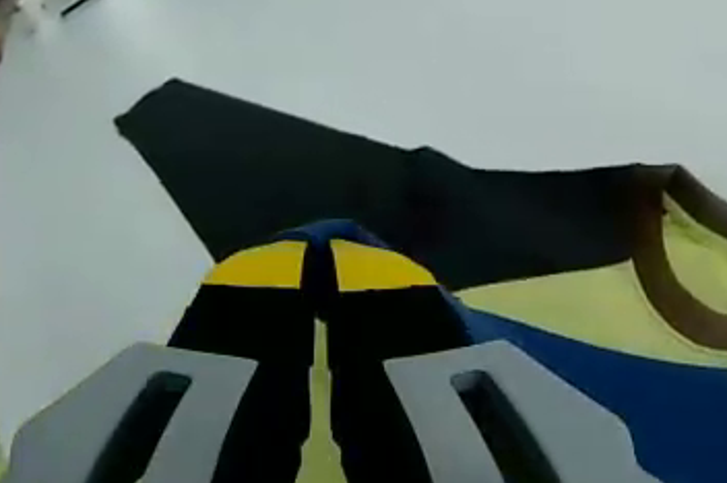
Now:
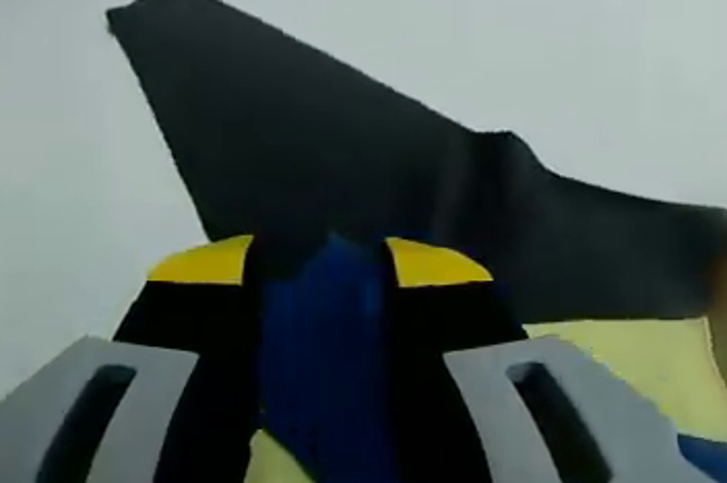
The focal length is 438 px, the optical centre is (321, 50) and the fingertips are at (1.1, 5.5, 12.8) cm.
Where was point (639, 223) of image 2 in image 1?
[553, 193]
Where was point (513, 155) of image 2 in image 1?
[433, 165]
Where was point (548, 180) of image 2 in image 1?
[468, 176]
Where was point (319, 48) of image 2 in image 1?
[291, 114]
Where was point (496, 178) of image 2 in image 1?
[426, 186]
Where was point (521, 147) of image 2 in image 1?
[437, 157]
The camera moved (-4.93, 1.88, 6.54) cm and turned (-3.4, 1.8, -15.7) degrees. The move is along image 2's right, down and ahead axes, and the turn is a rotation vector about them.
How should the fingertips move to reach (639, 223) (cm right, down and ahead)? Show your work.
Match in image 1: (553, 193)
Lens distortion: too large to triangulate
Estimated depth ≈ 14.9 cm
Right of the camera ≈ 14.5 cm
Down from the camera ≈ 7.9 cm
From the fingertips = (right, down, depth) - fingertips = (14.5, 7.9, 14.9) - (1.1, 5.5, 12.8) = (13.4, 2.4, 2.1) cm
Between the fingers? no
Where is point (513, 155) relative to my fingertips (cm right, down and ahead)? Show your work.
Match in image 1: (433, 165)
Lens distortion: too large to triangulate
Estimated depth ≈ 18.5 cm
Right of the camera ≈ 8.9 cm
Down from the camera ≈ 4.9 cm
From the fingertips = (right, down, depth) - fingertips = (8.9, 4.9, 18.5) - (1.1, 5.5, 12.8) = (7.8, -0.6, 5.7) cm
Between the fingers? no
